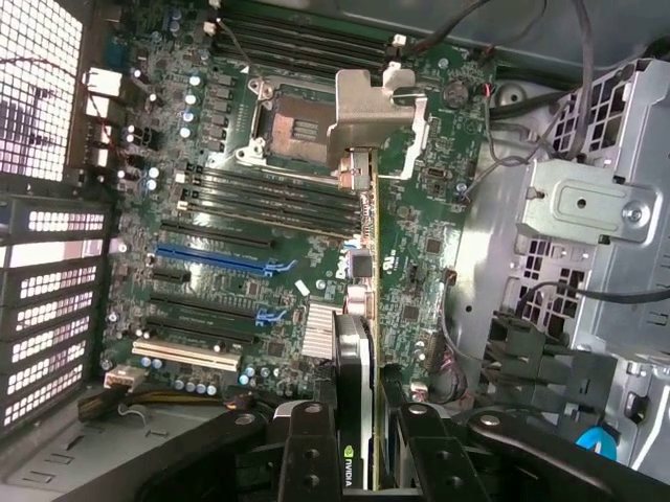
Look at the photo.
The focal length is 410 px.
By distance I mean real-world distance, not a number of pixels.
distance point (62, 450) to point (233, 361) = 5 inches.
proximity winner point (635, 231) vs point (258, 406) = Point (635, 231).
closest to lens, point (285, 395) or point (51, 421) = Point (51, 421).
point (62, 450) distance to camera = 10 inches.
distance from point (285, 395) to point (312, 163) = 8 inches.
